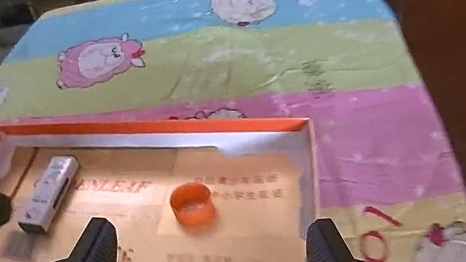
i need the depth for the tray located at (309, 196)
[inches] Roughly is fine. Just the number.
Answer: 10
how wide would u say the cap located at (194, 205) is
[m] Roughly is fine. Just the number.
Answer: 0.03
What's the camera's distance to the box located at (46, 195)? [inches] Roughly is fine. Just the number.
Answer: 12
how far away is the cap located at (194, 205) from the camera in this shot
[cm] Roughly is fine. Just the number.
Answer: 28
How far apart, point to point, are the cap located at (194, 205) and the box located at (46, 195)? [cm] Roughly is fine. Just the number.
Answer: 12
